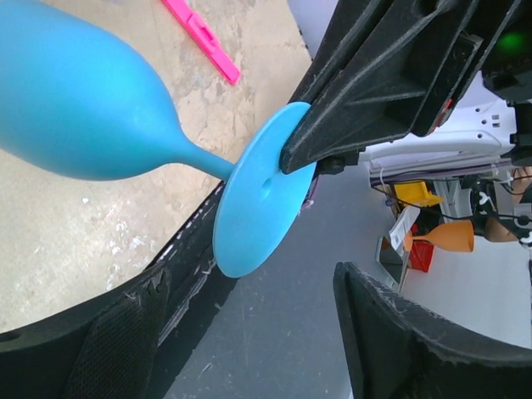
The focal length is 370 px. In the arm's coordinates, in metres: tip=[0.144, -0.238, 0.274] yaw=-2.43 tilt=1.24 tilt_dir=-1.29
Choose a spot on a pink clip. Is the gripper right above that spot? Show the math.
Pink clip: pixel (189, 19)
Spot straight below the gripper: (248, 269)
Error right in the picture ≈ 0.134 m (measured parallel to the ground, though from here the point appears left of the landing spot)
Error up in the picture ≈ 0.324 m
Picture right, in the arm's axes = (cos(yaw), sin(yaw)) = (cos(-2.43), sin(-2.43)) = (-0.757, -0.653)
Picture up, in the arm's axes = (-sin(yaw), cos(yaw)) = (0.653, -0.757)
Move = error right × picture right + error up × picture up = 0.134 × (-0.757, -0.653) + 0.324 × (0.653, -0.757) = (0.110, -0.333) m
Goal = tip + move = (0.144, -0.238) + (0.110, -0.333) = (0.254, -0.571) m
Distance to move = √(0.110² + (-0.333)²) = 0.351 m
Lined up (within 0.02 m)? 0.351 ≥ 0.02, so no
